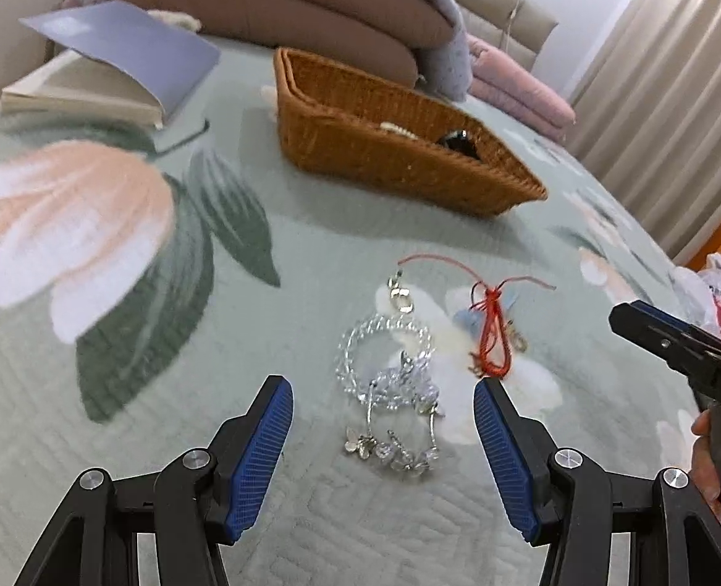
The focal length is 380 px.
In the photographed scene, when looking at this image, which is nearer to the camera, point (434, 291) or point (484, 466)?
point (484, 466)

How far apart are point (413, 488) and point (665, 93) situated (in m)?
2.351

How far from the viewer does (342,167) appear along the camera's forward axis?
30.3 cm

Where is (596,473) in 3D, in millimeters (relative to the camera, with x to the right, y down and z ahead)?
(50, 39, 64)

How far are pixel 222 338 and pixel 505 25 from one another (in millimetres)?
2180

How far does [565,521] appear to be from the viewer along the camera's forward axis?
0.055 metres

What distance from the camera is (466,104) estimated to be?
1.002m

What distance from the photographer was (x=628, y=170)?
1664mm

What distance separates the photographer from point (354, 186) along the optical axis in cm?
31.7

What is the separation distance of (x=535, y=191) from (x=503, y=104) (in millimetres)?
1246

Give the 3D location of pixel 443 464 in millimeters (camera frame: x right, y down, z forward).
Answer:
(38, 82, 167)

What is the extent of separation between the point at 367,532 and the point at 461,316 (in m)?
0.159

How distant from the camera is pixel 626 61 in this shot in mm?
1576

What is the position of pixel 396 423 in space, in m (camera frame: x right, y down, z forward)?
(0.017, 0.062, 0.174)

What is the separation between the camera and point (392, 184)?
328 mm

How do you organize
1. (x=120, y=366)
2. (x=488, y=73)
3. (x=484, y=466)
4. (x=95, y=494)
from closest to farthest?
(x=95, y=494) → (x=120, y=366) → (x=484, y=466) → (x=488, y=73)

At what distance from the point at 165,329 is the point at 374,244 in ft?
0.518

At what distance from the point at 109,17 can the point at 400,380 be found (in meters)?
0.461

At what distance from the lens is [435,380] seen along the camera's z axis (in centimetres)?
20.3

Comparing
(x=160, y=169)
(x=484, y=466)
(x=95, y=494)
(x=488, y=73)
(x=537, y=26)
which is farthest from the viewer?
(x=537, y=26)

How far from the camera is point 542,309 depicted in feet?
1.022

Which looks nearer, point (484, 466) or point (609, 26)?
point (484, 466)

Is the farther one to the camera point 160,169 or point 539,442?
point 160,169
